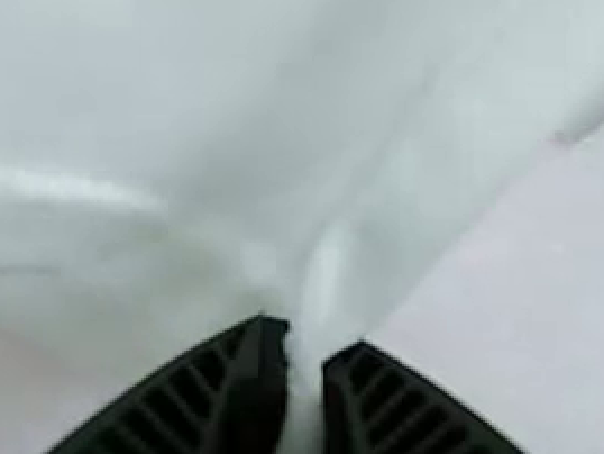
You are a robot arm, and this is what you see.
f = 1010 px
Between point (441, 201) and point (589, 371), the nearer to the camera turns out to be point (441, 201).
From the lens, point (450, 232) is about 16 cm away.
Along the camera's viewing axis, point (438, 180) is 15 cm out.
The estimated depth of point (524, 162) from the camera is 15 cm.
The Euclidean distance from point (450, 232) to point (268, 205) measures 3 cm.
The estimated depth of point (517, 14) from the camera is 14 cm.
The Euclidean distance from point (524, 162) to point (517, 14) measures 2 cm.
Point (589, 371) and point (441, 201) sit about 5 cm from each other.
